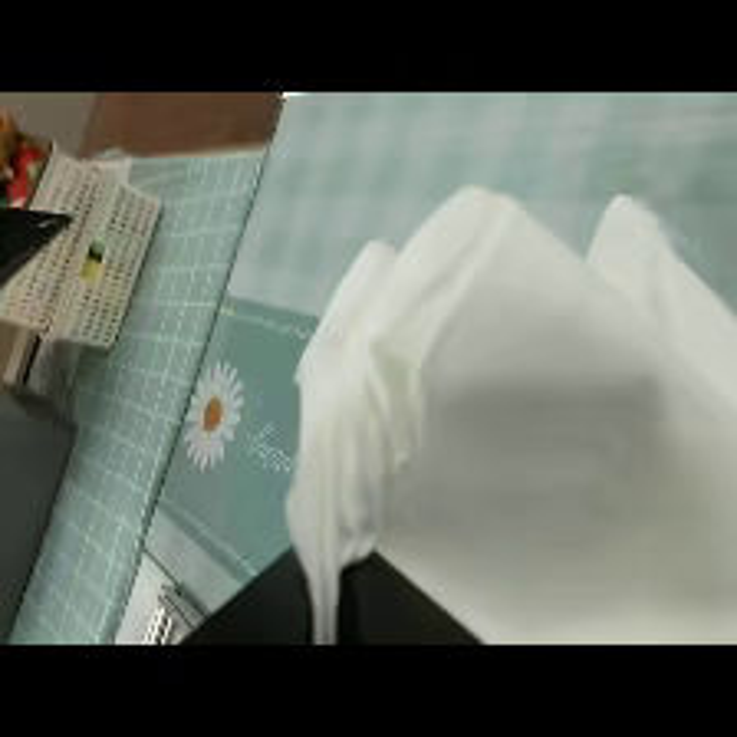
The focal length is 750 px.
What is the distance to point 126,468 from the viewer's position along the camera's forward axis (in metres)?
0.984

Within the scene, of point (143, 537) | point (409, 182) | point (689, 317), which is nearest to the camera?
point (689, 317)

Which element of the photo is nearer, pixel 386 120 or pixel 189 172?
pixel 386 120

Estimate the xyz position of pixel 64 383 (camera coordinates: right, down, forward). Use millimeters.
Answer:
(-426, -44, 1256)

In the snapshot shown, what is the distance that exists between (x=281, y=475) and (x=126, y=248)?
1.686ft

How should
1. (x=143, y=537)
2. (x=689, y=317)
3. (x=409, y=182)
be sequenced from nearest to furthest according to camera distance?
(x=689, y=317) → (x=409, y=182) → (x=143, y=537)

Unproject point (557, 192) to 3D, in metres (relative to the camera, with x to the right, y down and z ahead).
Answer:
(0.162, -0.148, 0.514)

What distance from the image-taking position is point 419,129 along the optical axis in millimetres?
647

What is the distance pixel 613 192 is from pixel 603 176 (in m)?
0.016

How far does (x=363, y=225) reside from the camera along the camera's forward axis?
0.681 metres

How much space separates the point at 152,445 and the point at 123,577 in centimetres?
16.6

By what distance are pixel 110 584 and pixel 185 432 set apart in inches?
9.38

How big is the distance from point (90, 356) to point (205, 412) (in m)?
0.416

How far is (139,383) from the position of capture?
1.004 meters

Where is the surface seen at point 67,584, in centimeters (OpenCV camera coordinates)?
(-35.8, 24.8, 107.0)

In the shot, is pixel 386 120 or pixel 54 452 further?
pixel 54 452

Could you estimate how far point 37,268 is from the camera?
100.2cm

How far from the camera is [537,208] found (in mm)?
524

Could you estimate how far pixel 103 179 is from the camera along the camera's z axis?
3.300ft

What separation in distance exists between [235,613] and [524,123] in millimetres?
505

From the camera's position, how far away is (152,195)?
1.097 m

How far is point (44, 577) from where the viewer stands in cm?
115.2

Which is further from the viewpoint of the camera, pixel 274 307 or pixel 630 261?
pixel 274 307
